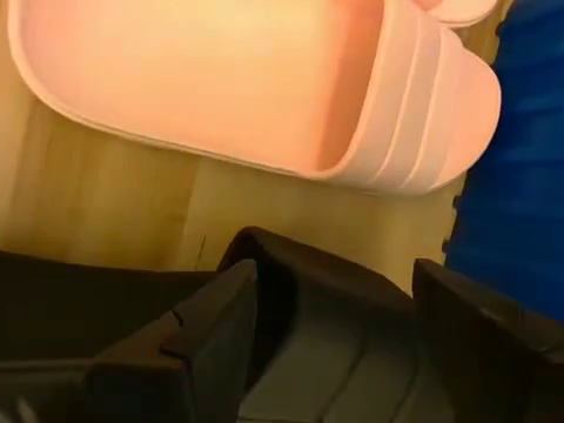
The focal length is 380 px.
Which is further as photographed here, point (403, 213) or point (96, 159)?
point (403, 213)

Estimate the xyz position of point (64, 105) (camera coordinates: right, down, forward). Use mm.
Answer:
(-82, -40, 149)

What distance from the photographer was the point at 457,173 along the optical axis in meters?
0.212

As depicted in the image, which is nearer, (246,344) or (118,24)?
(246,344)

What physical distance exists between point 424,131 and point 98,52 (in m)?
0.151

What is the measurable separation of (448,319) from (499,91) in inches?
7.53

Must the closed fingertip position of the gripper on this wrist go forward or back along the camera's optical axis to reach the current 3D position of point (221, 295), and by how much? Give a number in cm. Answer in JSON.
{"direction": "back", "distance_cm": 2.8}

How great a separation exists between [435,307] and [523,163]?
0.559 ft

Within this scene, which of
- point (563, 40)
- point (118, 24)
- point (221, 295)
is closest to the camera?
point (221, 295)

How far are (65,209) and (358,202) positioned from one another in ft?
0.482

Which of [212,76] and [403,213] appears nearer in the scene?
[212,76]

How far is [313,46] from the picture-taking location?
0.187m

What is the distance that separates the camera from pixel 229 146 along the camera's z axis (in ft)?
0.591

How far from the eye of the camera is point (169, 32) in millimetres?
166

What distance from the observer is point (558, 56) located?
0.686 feet

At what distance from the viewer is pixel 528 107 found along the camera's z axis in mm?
221

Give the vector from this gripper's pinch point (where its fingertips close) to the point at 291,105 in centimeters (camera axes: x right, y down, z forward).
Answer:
(-1.3, -7.0, 7.9)

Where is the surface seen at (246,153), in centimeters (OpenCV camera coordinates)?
(-1.7, -2.7, 18.3)

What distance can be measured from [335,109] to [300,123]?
0.019 metres

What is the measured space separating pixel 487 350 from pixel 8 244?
0.176 meters

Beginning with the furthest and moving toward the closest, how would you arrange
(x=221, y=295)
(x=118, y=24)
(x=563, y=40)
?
(x=563, y=40) > (x=118, y=24) > (x=221, y=295)

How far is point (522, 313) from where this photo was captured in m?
0.071

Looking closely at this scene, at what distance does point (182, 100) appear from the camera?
0.171 meters

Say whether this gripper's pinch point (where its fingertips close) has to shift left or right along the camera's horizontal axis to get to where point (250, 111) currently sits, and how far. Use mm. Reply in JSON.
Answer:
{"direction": "left", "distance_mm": 32}

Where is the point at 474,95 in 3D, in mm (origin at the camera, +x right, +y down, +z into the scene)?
(109, -65, 209)

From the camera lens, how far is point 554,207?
7.49 inches

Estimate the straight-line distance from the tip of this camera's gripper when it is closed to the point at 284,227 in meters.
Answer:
0.099
